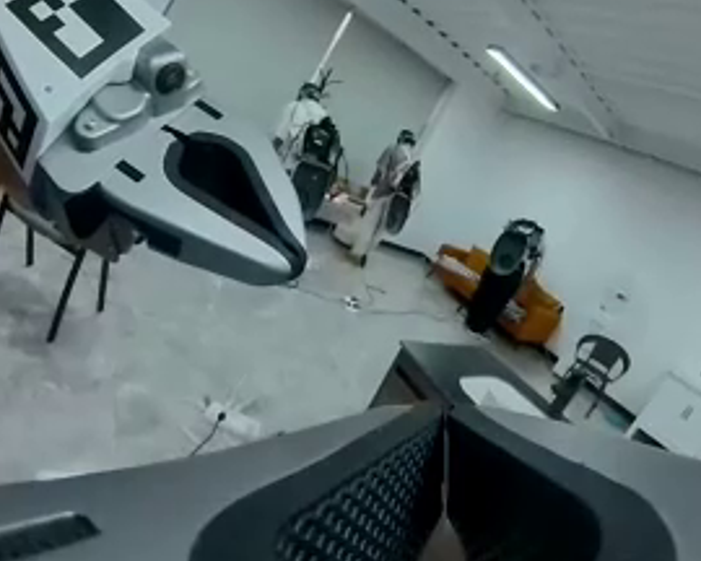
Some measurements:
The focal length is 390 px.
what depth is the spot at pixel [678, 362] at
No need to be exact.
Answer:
around 3.0m
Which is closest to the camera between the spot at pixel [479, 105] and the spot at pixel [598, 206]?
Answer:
the spot at pixel [598, 206]
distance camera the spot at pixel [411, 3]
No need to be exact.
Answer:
around 3.6m
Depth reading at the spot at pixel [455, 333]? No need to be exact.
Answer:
around 3.6m
